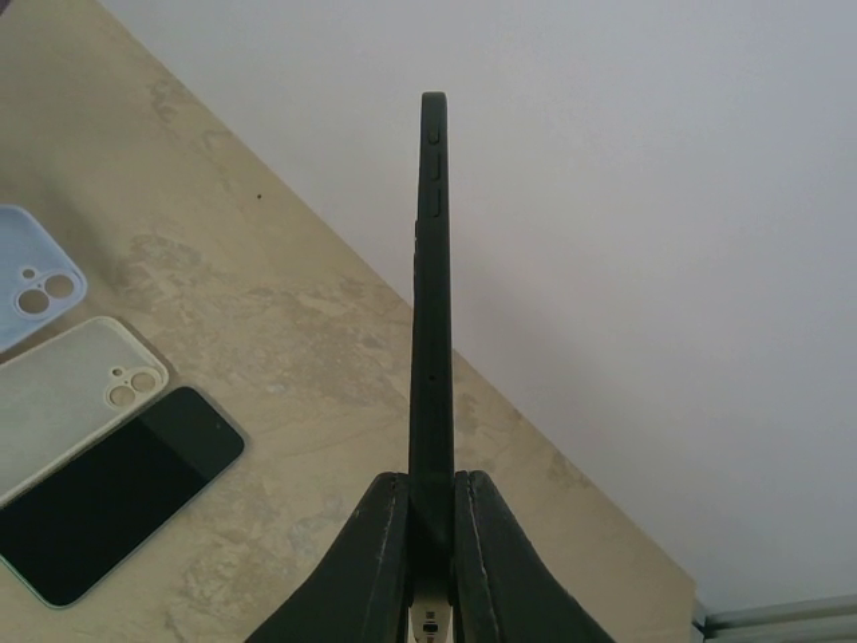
Q: how far do I still have to push forward to be even with the case at (72, 387)
A: 15.1 cm
B: 22.6 cm
C: 33.6 cm
A: B
Q: The distance from the gripper fingertips to the phone at (85, 519) is what?
A: 17.2 cm
B: 32.2 cm
A: B
Q: Which way should the end effector shift to line up with the case at (72, 387), left or right?
A: left
B: right
A: A
